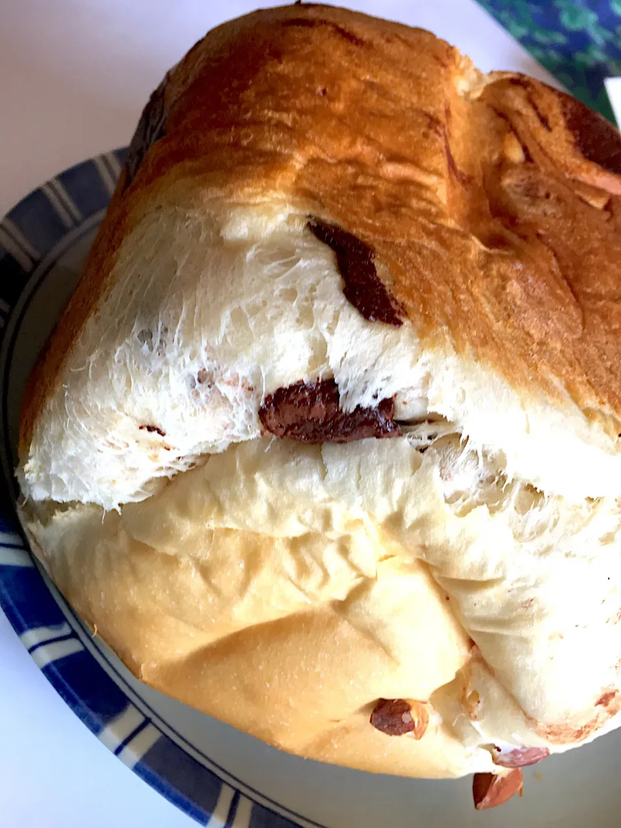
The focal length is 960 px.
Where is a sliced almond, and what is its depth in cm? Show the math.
Position in the image: (401, 717)
Edge pixels: (371, 714), (428, 719)
Apparent span = sqrt((428 - 371)**2 + (719 - 714)**2) = 57 px
True span ~ 1.3 cm
Depth = focal length * true span / apparent span = 960 * 1.3 / 57 = 21.9 cm
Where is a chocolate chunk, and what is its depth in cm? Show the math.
Position in the image: (323, 416)
Edge pixels: (260, 409), (398, 425)
Apparent span = sqrt((398 - 260)**2 + (425 - 409)**2) = 139 px
True span ~ 2.6 cm
Depth = focal length * true span / apparent span = 960 * 2.6 / 139 = 18.0 cm
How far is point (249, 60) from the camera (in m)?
0.19
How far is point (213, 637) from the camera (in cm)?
21.5
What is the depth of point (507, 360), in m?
0.17
